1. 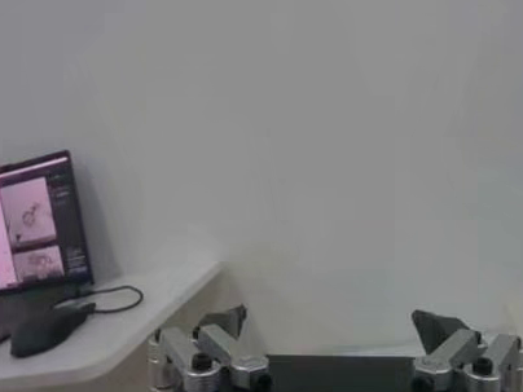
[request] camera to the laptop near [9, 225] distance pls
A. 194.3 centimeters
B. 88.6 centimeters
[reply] B
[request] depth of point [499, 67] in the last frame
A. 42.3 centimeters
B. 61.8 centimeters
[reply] B
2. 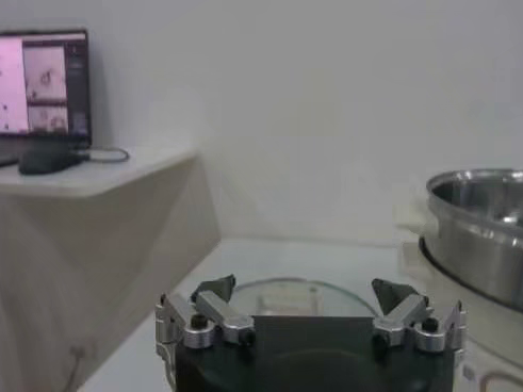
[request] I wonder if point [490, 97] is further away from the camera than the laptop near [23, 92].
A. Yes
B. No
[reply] B
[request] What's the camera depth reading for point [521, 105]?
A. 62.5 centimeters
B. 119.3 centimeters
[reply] A
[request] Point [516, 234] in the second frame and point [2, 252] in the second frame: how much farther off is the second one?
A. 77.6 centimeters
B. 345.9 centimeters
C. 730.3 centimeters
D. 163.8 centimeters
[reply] A
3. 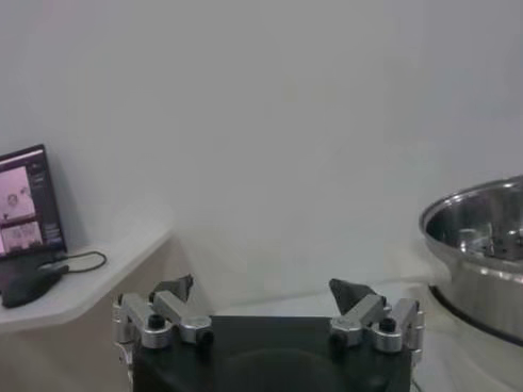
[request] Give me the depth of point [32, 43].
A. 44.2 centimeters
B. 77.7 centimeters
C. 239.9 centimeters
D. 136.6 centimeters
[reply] B
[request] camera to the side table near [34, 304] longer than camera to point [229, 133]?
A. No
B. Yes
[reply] A
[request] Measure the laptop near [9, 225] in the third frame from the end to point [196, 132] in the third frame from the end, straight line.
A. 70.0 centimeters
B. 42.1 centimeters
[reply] B
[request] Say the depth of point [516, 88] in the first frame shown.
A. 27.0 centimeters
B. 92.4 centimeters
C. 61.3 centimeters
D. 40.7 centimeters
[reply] C
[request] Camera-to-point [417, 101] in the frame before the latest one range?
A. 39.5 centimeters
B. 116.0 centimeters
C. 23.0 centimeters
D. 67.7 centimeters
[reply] D
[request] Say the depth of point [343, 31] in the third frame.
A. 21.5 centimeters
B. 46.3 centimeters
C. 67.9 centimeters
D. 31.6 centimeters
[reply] C
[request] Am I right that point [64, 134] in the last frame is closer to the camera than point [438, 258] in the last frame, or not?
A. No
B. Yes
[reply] A
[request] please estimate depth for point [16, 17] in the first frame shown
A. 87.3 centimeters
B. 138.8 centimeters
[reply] A
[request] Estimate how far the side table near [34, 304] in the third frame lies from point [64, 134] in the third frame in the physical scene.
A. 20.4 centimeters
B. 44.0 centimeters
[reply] B
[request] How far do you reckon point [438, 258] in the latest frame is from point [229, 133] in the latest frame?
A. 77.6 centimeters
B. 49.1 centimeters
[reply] B
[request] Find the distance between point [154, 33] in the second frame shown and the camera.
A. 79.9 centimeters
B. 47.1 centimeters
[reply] A
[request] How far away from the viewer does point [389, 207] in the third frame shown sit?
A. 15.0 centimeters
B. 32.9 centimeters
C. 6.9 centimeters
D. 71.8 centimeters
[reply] D
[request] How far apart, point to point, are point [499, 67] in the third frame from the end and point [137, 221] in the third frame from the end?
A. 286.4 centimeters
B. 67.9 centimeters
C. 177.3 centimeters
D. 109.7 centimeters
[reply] B
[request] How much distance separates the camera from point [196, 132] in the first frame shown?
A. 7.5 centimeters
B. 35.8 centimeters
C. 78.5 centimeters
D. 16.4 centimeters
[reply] C
